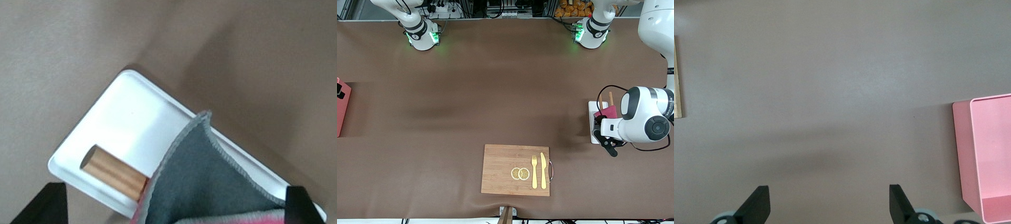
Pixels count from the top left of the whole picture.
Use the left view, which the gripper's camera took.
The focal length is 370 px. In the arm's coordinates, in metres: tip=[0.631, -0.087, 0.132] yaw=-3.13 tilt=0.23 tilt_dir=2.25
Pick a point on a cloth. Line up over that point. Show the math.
Cloth: pixel (198, 216)
Going straight down, the gripper lands at: (172, 168)
Offset right in the picture ≈ 0.014 m
Offset up in the picture ≈ -0.031 m
Picture right, in the arm's axes = (cos(yaw), sin(yaw)) = (cos(-3.13), sin(-3.13)) = (-1.000, -0.012)
Picture up, in the arm's axes = (-sin(yaw), cos(yaw)) = (0.012, -1.000)
Move = offset right × picture right + offset up × picture up = 0.014 × (-1.000, -0.012) + (-0.031) × (0.012, -1.000) = (-0.014, 0.031) m
Goal = tip + move = (0.631, -0.087) + (-0.014, 0.031) = (0.617, -0.056) m
Length of the move = √((-0.014)² + 0.031²) = 0.034 m
Lined up before the move (within 0.02 m)? 0.034 ≥ 0.02, so no
